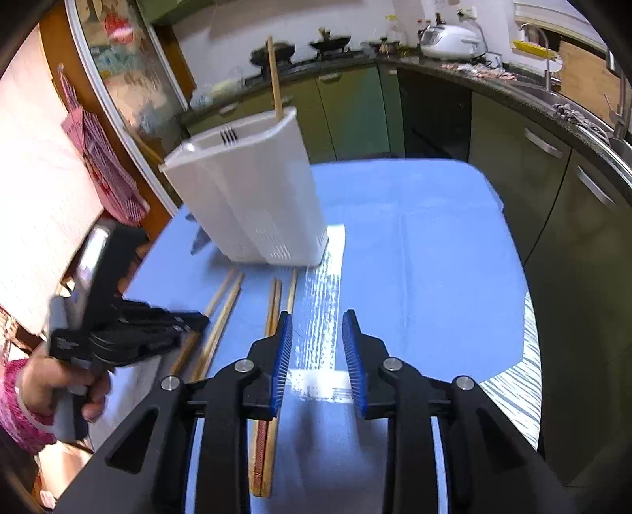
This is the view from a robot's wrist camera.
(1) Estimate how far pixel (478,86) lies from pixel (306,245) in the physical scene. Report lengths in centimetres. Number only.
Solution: 72.8
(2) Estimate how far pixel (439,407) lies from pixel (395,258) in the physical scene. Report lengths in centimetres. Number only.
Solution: 20.0
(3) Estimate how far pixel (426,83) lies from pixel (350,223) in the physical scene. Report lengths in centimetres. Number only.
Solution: 91.4
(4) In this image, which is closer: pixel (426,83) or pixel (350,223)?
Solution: pixel (350,223)
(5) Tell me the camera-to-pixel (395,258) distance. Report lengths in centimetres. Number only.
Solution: 25.0
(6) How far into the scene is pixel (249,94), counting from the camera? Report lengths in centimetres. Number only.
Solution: 117.7
